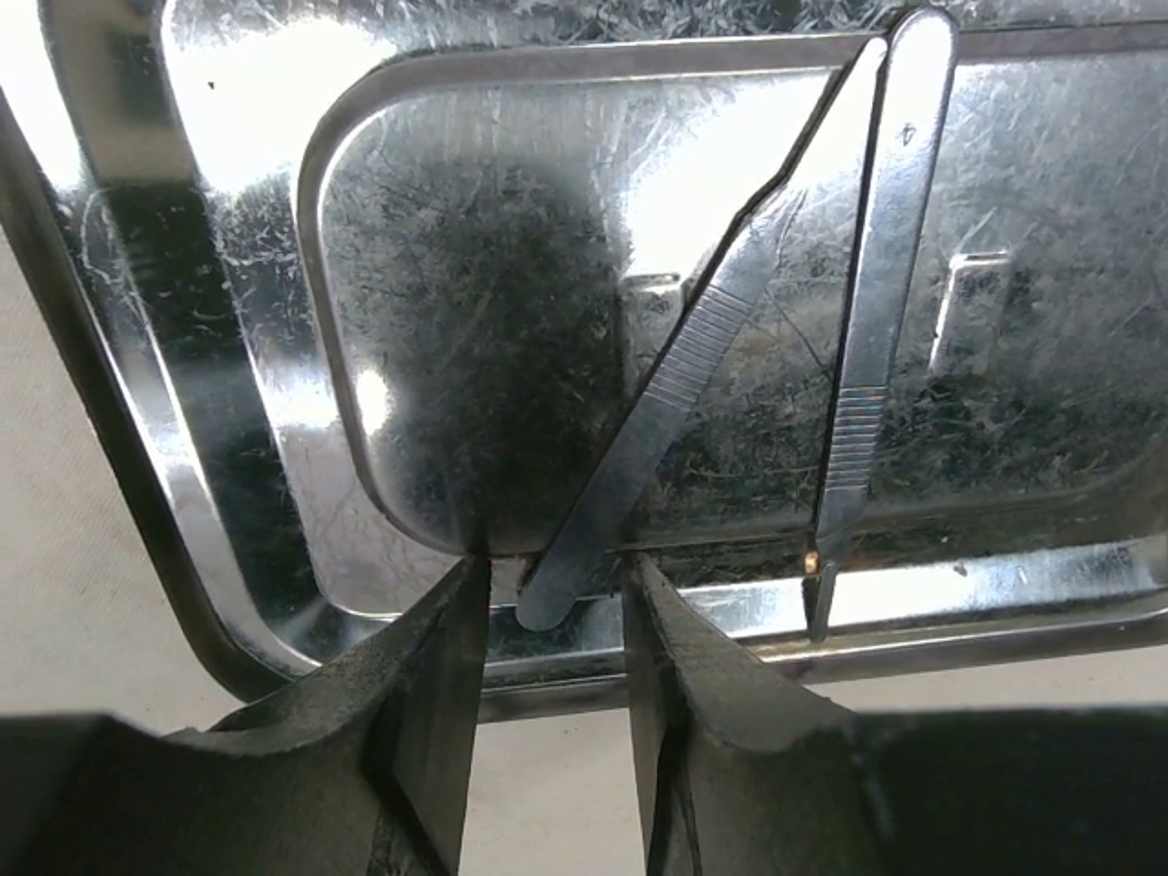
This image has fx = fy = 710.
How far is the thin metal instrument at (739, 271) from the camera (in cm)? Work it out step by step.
Real size ≈ 12.5 cm
Edge pixels: (531, 628), (876, 37)
Size in the image = √((876 − 531)² + (628 − 37)²) = 684 px
Depth = focal length × real size / size in the image = 710 × 12.5 / 684 = 13.0 cm
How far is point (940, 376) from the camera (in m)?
0.14
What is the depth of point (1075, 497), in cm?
15.3
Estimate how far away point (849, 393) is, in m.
0.13
